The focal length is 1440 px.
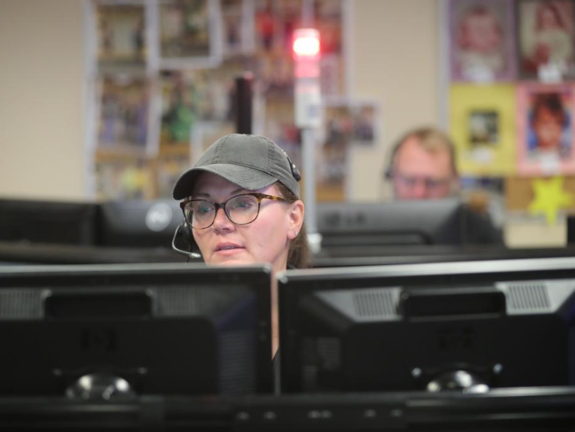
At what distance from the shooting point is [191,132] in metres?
7.30

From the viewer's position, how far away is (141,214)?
166 inches

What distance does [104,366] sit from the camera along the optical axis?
1759mm

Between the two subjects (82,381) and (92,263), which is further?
(92,263)

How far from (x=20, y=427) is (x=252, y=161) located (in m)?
1.06

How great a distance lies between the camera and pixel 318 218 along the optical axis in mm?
4110

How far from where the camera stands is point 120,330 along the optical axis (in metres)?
1.75

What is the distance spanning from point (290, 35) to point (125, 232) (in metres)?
3.15

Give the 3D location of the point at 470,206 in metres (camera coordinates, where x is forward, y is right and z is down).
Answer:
(6.00, 0.76, -0.04)

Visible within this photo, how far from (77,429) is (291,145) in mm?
5535

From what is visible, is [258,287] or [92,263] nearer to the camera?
[258,287]

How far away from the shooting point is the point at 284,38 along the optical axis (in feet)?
23.6

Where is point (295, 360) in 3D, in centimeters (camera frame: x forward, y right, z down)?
(177, 1, 18)

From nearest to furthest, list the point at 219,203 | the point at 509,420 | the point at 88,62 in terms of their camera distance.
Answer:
the point at 509,420, the point at 219,203, the point at 88,62

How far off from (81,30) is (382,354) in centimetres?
580

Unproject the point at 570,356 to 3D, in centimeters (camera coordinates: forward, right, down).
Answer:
(185, 36, 18)

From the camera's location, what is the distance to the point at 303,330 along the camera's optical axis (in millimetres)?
1760

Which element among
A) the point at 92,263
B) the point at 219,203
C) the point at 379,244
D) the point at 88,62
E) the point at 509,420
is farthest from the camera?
the point at 88,62

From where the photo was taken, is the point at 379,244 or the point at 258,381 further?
the point at 379,244

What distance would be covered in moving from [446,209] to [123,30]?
3673 millimetres

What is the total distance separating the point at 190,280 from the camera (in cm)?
177

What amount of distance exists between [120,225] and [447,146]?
1939mm

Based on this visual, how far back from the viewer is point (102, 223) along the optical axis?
14.0ft
